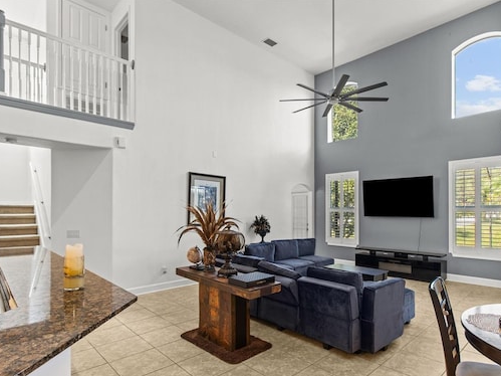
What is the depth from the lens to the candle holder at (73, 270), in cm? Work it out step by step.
Opposite edges: (73, 244), (73, 290)
Real size parallel to the image plane ≈ 23.1 cm
Apparent size = 290 - 244 = 46 px
Focal length ≈ 310 px
Depth = focal length × real size / apparent size = 310 × 23.1 / 46 = 155.7 cm
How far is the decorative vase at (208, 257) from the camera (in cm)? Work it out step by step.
Opposite edges: (209, 247), (209, 271)
Real size parallel to the image plane ≈ 26.8 cm
Apparent size = 271 - 247 = 24 px
Depth = focal length × real size / apparent size = 310 × 26.8 / 24 = 346.2 cm
